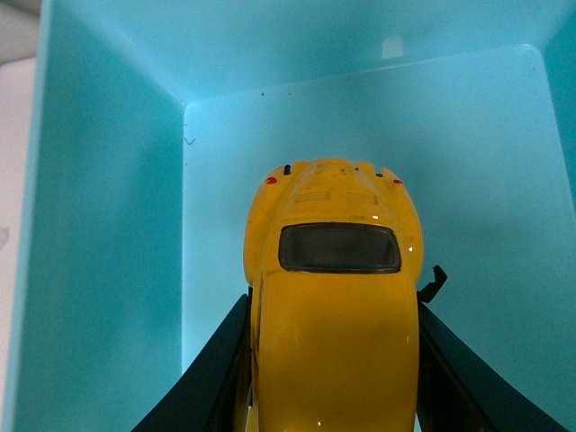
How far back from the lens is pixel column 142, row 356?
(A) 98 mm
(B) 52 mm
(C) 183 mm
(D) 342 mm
(C)

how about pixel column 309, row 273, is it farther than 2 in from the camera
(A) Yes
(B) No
(A)

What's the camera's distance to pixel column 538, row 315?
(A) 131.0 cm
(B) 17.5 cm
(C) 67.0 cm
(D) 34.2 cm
(B)

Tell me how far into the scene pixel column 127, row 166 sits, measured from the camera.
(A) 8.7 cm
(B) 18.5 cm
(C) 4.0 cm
(B)

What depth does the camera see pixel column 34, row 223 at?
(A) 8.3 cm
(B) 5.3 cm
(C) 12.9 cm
(C)

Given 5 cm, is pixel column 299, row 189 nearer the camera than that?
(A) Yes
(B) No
(B)

